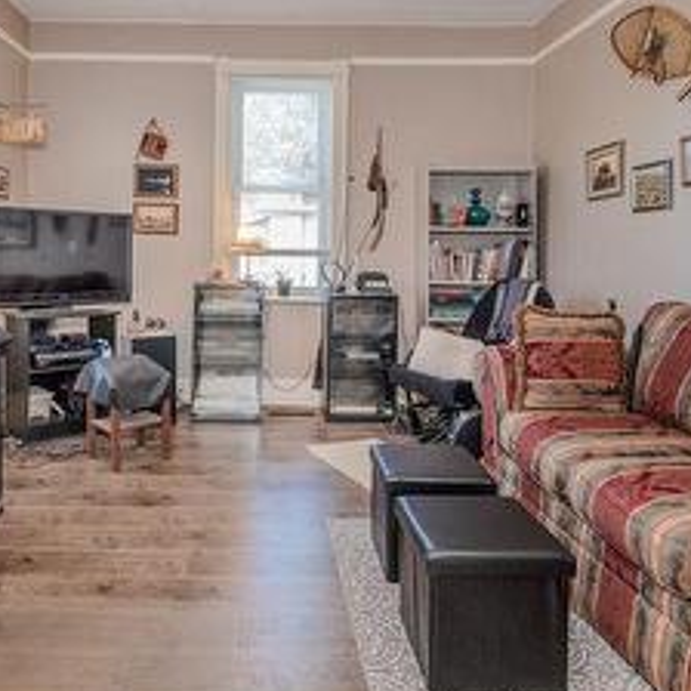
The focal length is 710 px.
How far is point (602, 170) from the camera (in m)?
4.094
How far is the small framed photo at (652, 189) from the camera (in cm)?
358.8
